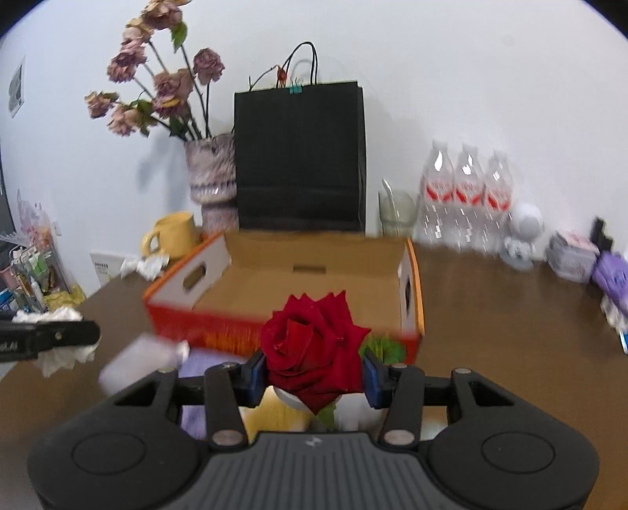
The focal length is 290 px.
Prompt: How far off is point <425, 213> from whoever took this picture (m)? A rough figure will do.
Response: 0.54 metres.

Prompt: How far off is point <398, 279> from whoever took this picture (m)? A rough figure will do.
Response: 0.47 metres.

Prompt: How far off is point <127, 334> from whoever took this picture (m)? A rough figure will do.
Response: 0.37 metres.

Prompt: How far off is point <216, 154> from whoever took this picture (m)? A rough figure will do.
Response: 0.55 metres.

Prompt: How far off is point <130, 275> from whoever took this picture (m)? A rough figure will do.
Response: 0.53 metres.

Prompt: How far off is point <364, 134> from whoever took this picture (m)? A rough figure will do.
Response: 0.54 metres.

